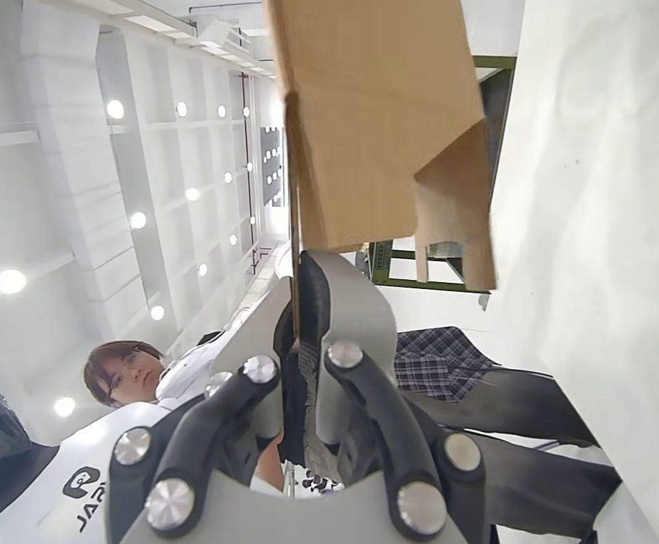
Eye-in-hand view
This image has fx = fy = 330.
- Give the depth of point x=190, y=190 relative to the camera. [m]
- 5.763m
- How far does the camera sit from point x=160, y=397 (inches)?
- 19.6in
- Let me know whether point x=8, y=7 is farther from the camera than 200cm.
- yes
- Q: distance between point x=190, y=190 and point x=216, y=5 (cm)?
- 291.7cm
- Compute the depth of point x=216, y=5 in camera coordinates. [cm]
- 487.9cm
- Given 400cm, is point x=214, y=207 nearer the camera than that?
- no
